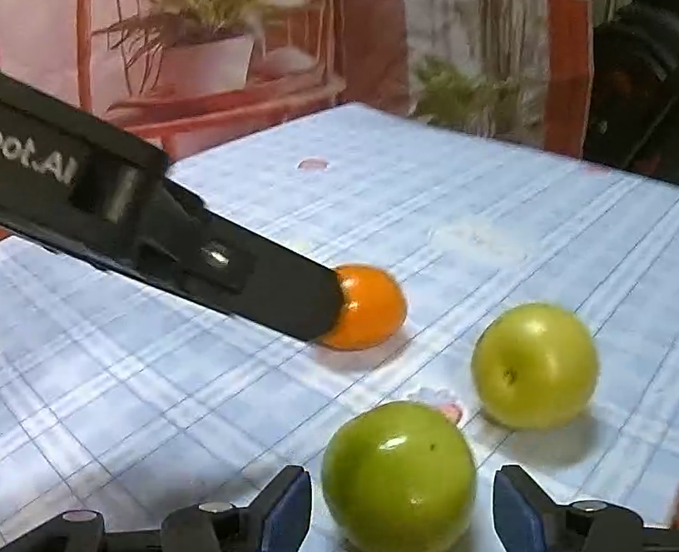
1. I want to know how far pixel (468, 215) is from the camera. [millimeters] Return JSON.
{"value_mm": 382}
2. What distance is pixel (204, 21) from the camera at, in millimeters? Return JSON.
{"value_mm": 862}
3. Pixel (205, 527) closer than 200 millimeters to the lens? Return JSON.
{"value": true}
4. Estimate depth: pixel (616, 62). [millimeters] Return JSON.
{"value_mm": 1124}
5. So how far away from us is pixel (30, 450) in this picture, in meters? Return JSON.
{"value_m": 0.228}
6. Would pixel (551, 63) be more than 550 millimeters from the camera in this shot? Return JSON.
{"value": true}
